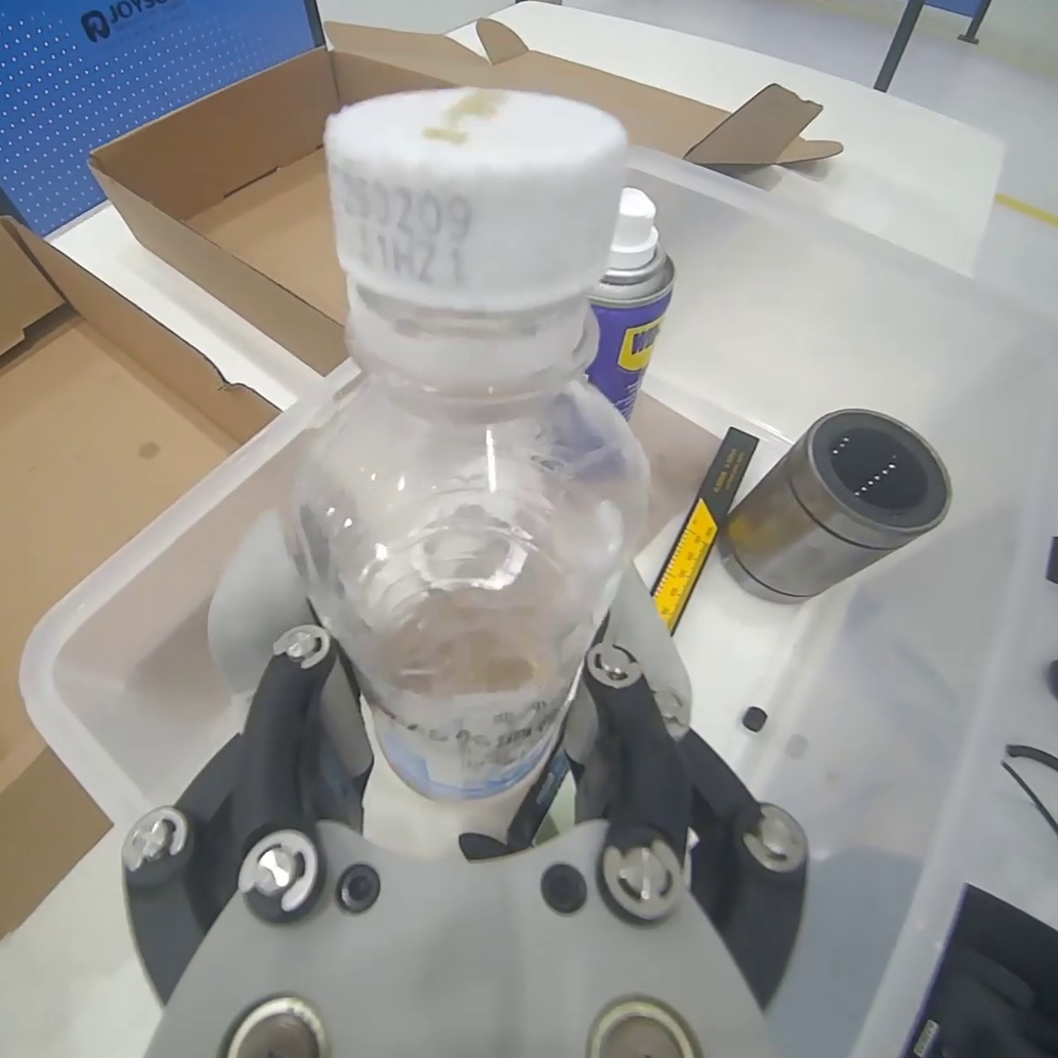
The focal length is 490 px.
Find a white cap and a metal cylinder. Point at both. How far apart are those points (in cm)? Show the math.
White cap: at (636, 233), depth: about 15.7 cm
Metal cylinder: at (873, 469), depth: about 17.8 cm
Gap in the image plane: about 12.2 cm
Depth gap = 17.8 - 15.7 = 2.1 cm
Distance = sqrt(gap in the image plane^2 + depth gap^2) = sqrt(12.2^2 + 2.1^2) = 12.4 cm
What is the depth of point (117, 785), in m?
0.103
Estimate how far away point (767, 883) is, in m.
0.066
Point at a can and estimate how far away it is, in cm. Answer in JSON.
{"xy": [631, 300], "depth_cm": 16.6}
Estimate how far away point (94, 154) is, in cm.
30.3
